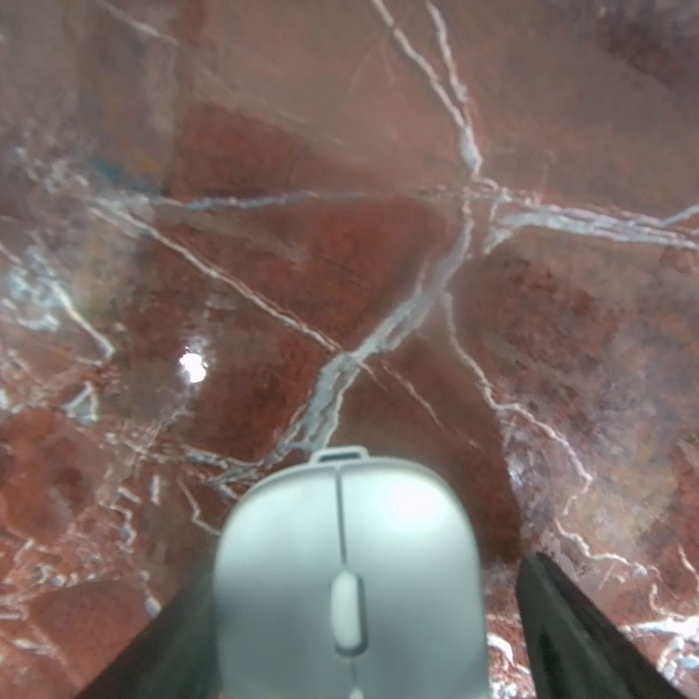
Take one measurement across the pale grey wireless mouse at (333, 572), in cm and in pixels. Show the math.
Physical size ≈ 5.2 cm
Edge pixels: (213, 572), (480, 572)
Apparent size = 480 - 213 = 267 px
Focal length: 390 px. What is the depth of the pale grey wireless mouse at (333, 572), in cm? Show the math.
Depth = focal length × physical size / apparent size = 390 × 5.2 / 267 = 7.6 cm
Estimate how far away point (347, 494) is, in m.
0.08
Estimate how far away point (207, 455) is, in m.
0.09
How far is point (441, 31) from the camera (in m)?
0.07
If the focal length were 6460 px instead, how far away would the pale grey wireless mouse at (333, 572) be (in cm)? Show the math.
Depth = focal length × physical size / apparent size = 6460 × 5.2 / 267 = 125.8 cm
